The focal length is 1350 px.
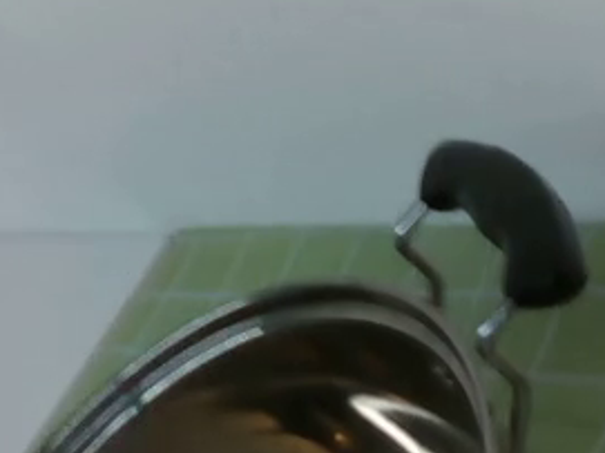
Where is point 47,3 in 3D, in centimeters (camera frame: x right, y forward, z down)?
(-11.5, 63.0, -10.0)

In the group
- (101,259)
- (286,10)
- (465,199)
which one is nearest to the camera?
(465,199)

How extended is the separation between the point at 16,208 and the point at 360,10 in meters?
0.40

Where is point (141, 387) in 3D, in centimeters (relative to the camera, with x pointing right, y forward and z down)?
(-5.3, 43.9, 5.2)

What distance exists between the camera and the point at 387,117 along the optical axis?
572 millimetres

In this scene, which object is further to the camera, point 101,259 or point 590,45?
point 101,259

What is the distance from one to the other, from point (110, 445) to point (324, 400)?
0.239 ft

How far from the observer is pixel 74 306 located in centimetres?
75.3

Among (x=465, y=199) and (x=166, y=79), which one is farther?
(x=166, y=79)

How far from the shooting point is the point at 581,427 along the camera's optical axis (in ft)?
1.56

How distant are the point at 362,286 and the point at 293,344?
42 millimetres

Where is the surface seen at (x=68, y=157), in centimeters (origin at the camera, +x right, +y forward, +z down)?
(-13.0, 76.2, -3.8)

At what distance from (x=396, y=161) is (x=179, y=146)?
5.35 inches

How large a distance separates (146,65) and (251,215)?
108 mm

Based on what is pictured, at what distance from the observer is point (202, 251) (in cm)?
70.5

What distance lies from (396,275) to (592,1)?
0.17 m

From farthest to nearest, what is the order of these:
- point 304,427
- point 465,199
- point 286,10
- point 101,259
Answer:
1. point 101,259
2. point 286,10
3. point 304,427
4. point 465,199

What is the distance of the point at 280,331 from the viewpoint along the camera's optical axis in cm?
42.1

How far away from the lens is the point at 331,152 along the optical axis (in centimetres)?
61.6

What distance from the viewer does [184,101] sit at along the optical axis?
0.65 meters

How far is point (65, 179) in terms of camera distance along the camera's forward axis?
2.582 ft

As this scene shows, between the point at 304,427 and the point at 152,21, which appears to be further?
the point at 152,21

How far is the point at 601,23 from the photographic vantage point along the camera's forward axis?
1.527 feet
